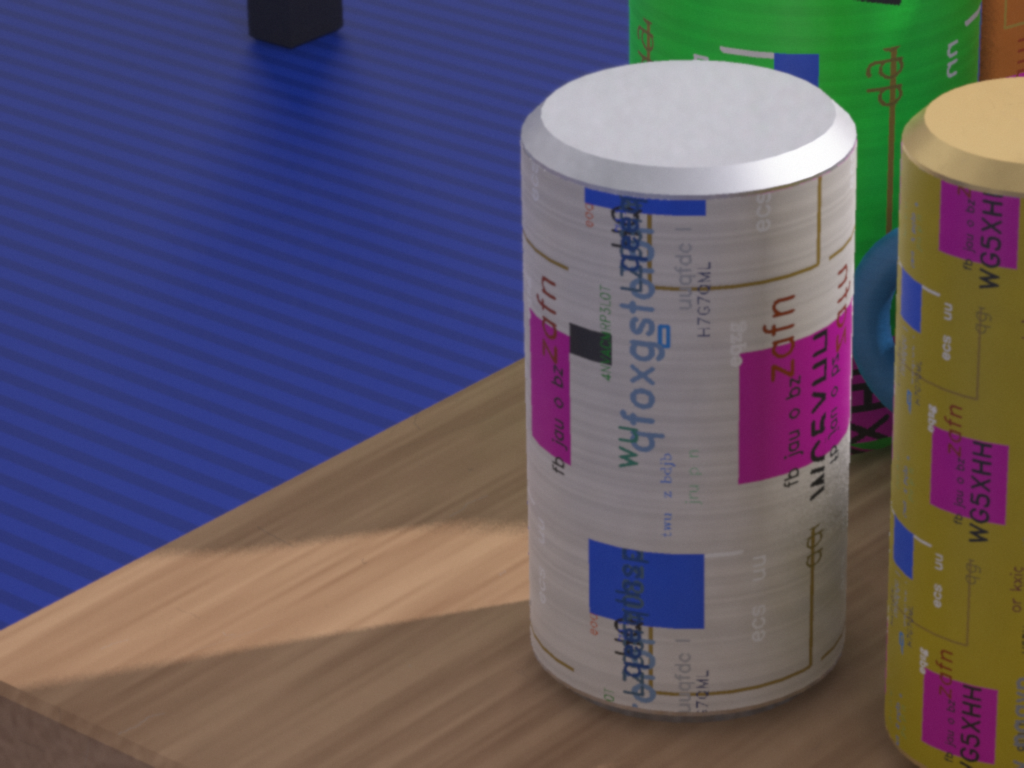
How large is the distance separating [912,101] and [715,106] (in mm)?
105

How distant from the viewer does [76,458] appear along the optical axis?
7.644 ft

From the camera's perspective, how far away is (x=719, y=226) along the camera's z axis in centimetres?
68.0

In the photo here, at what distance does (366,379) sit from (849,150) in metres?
1.74

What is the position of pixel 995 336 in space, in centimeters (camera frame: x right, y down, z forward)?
(8.9, -0.9, 65.7)

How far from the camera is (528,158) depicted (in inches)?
27.51

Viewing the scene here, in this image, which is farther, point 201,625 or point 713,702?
point 201,625

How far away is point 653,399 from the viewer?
2.285 ft

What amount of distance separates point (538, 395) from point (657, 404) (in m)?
0.03

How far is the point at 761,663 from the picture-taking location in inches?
28.50

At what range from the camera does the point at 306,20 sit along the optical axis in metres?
3.01

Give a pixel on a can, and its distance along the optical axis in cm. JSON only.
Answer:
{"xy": [688, 385], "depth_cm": 69.4}

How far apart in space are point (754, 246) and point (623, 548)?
0.07 m

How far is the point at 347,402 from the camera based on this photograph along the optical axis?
239.7 centimetres

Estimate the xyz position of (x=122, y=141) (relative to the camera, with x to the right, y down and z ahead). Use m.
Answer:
(-0.307, -0.191, 2.832)

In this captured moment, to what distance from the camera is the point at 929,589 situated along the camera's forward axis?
2.259ft

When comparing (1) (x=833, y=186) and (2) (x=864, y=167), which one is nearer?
(1) (x=833, y=186)

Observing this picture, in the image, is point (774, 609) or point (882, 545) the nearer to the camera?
point (774, 609)
